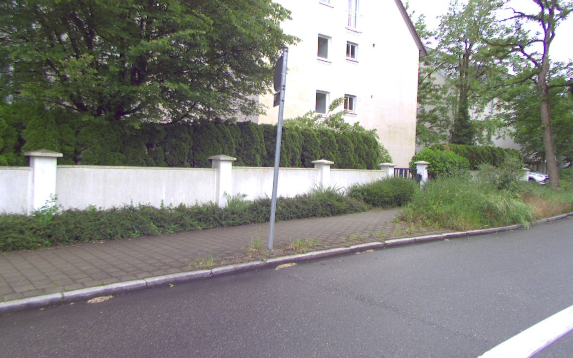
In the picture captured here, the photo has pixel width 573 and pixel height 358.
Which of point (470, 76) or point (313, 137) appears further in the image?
point (470, 76)

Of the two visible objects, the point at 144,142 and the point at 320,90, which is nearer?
the point at 144,142

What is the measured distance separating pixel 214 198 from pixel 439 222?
5227 mm

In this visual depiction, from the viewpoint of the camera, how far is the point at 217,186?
31.3 feet

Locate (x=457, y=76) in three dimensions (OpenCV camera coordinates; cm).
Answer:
(1352, -784, 3299)

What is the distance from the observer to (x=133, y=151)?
837cm

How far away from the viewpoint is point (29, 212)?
6.69 metres

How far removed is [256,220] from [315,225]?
1362mm

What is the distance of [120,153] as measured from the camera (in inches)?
322

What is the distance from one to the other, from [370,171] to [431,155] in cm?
441

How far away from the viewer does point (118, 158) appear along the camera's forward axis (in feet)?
26.6

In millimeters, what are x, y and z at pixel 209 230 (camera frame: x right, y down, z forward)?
(-1566, 987, 8073)

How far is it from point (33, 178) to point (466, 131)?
28.2 meters

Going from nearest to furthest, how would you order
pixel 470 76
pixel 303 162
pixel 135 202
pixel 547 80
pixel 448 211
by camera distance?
pixel 135 202
pixel 448 211
pixel 303 162
pixel 547 80
pixel 470 76

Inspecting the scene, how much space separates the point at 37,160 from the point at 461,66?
3065 centimetres

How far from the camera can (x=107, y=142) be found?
7.97 meters

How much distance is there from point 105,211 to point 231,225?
2.54 m

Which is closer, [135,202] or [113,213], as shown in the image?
[113,213]

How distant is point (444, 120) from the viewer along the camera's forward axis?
3621 cm

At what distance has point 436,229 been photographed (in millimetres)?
8834

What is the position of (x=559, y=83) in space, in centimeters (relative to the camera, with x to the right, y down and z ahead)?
(1128, -383, 1756)

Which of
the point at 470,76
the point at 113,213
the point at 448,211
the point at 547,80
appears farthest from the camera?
the point at 470,76

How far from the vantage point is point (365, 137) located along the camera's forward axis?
1475 cm
